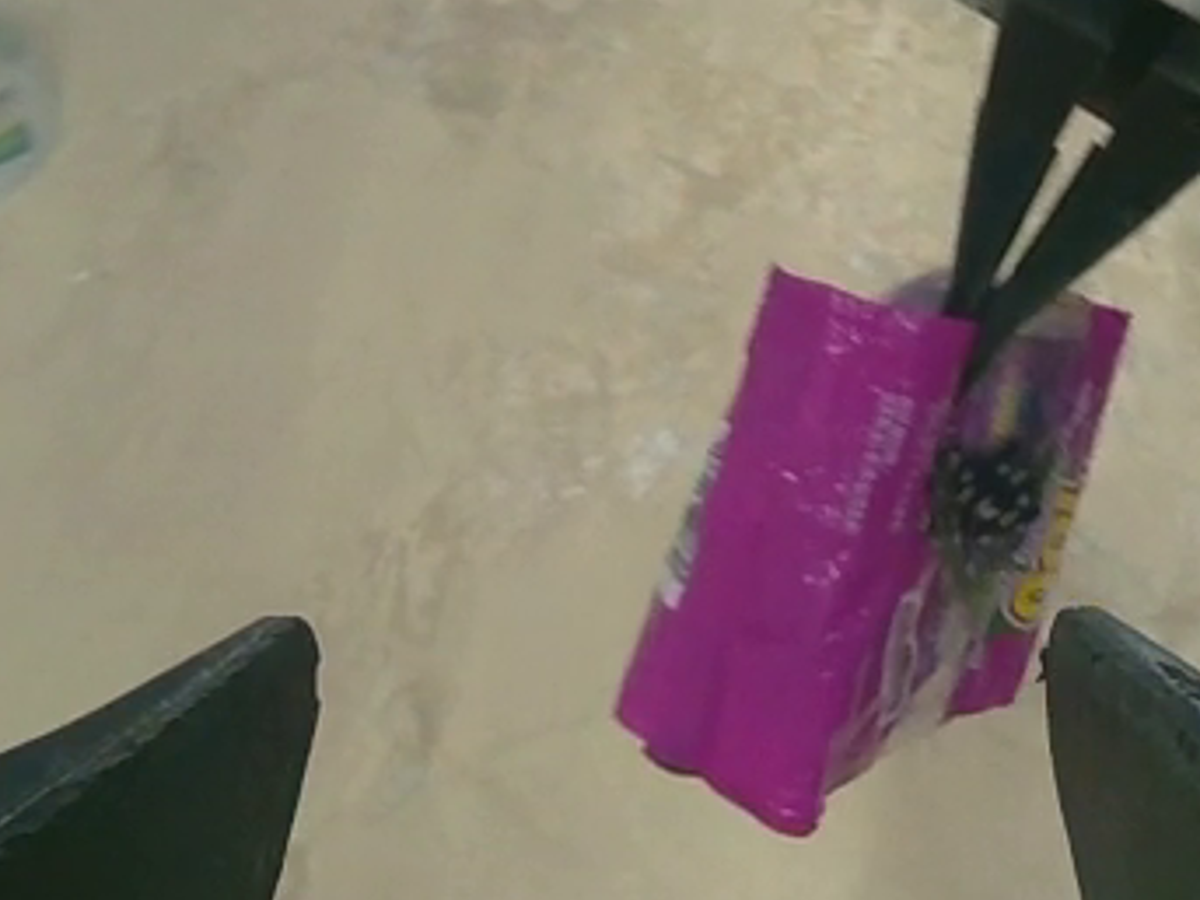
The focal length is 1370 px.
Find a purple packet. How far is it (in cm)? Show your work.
Location: (823, 621)
Endpoints: (772, 824), (955, 320)
Apparent size = √((955 − 772)² + (824 − 320)²) = 536 px
Actual size ≈ 12.7 cm
Distance from the camera = focal length × actual size ÷ apparent size = 1370 × 12.7 ÷ 536 = 32.5 cm
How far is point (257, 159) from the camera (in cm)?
63.6
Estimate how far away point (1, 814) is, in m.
0.09
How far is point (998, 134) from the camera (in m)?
0.28
